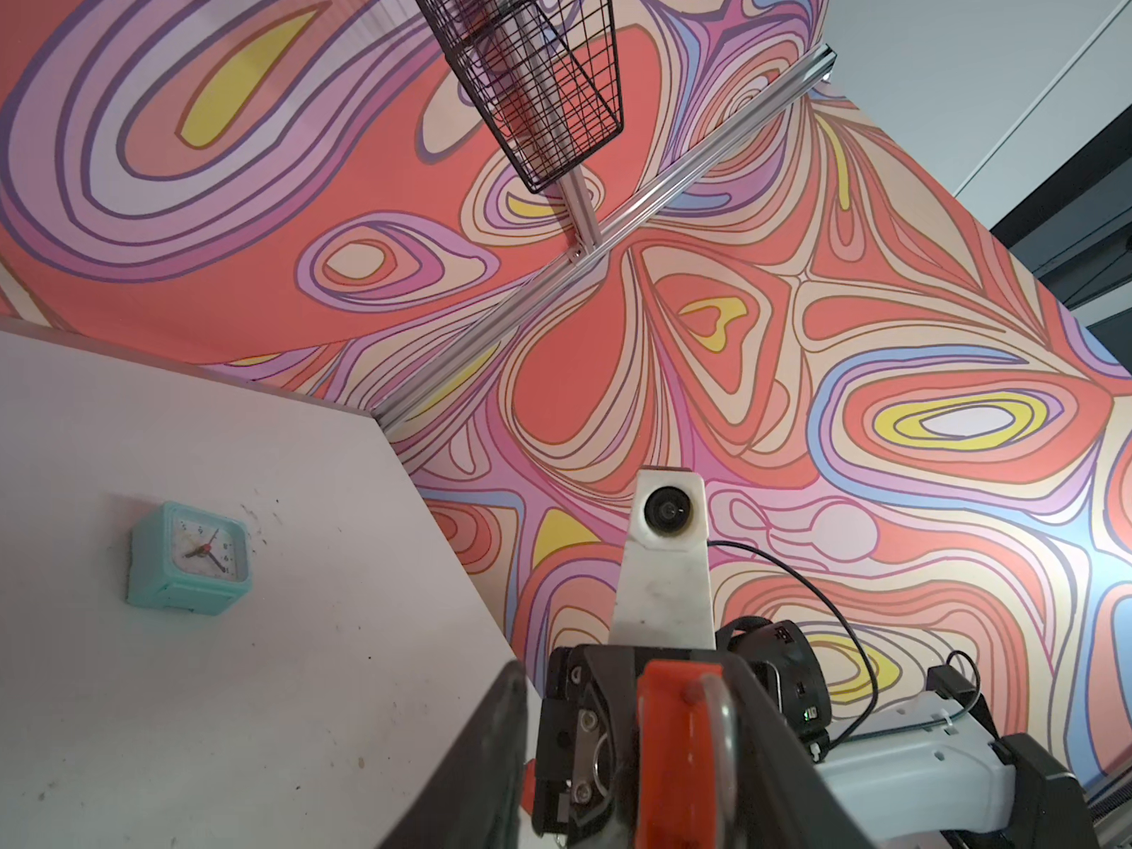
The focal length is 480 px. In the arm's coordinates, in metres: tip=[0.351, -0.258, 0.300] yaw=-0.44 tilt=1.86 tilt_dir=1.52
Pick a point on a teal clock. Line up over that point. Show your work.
Teal clock: at (191, 564)
Going straight down, the gripper lands: below the image
Offset right in the image ≈ -0.147 m
Offset up in the image ≈ 0.235 m
Image right, in the arm's axes = (cos(yaw), sin(yaw)) = (cos(-0.44), sin(-0.44)) = (0.905, -0.426)
Image up, in the arm's axes = (-sin(yaw), cos(yaw)) = (0.426, 0.905)
Move = offset right · image right + offset up · image up = -0.147 · (0.905, -0.426) + 0.235 · (0.426, 0.905) = (-0.033, 0.275) m
New position = tip + move = (0.351, -0.258) + (-0.033, 0.275) = (0.318, 0.017) m
Length of the move = √((-0.033)² + 0.275²) = 0.277 m
Lined up before moving (within 0.02 m)? 0.277 ≥ 0.02, so no
